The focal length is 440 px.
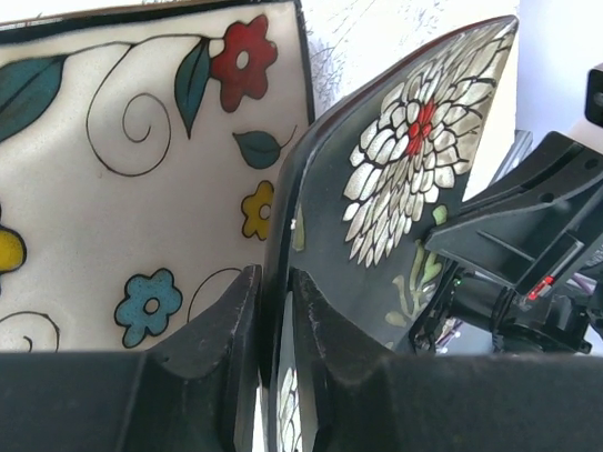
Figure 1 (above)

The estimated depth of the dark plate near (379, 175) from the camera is 195 mm.
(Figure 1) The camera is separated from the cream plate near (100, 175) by 164 mm.
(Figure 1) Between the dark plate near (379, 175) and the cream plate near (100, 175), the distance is 116 mm.
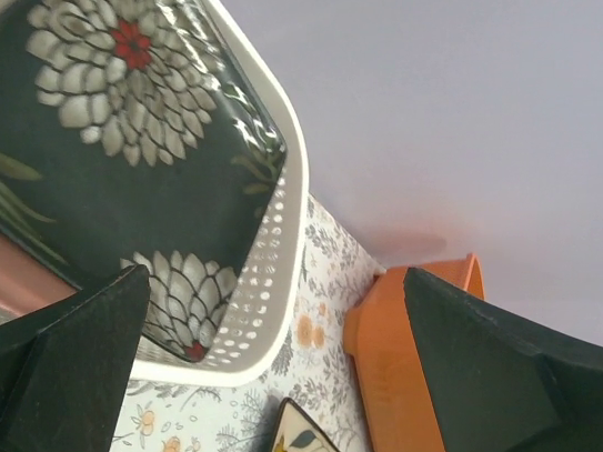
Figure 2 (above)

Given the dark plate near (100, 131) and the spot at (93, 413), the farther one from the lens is the dark plate near (100, 131).
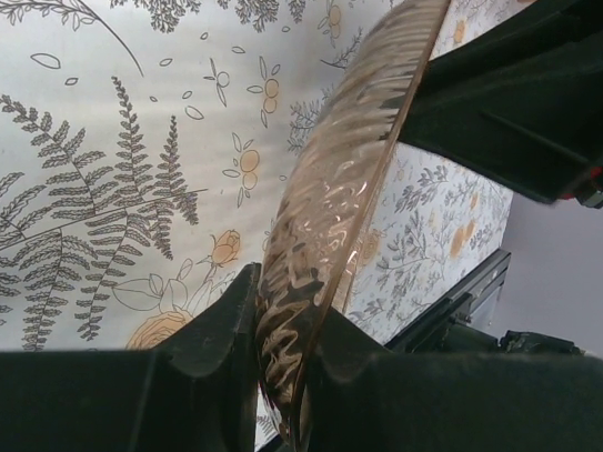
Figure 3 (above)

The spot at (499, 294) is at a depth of 792 mm.
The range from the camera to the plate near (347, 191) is 109 mm.
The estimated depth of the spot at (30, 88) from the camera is 128 mm.
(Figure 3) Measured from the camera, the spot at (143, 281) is 180 mm away.
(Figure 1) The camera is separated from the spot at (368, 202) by 196 mm.
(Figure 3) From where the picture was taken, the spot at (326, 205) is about 109 mm away.
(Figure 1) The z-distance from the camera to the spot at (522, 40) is 564 mm.
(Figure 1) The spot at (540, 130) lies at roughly 646 mm from the camera.
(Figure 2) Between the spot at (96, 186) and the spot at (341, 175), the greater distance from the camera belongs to the spot at (341, 175).
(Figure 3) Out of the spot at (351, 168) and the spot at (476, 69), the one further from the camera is the spot at (476, 69).
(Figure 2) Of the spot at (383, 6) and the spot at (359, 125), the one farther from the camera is the spot at (359, 125).
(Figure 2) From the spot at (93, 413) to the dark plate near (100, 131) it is 162 mm.
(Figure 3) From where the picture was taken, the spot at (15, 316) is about 142 mm away.
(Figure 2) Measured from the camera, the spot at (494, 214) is 613 mm away.
